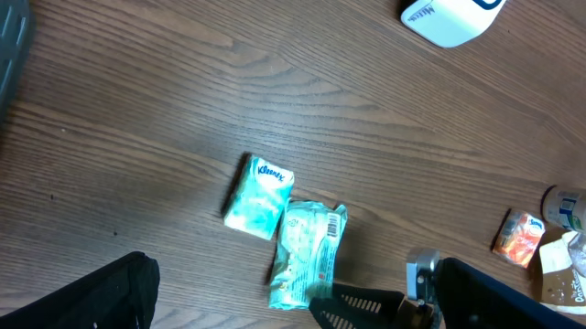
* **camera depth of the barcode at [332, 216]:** 33 cm
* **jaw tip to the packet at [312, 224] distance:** 23 cm
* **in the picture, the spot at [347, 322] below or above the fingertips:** Below
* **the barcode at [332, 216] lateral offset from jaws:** Right: 4 cm
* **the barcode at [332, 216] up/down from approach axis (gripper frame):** Down: 13 cm
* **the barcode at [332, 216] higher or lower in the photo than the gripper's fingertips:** Higher
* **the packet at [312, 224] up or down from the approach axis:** Down
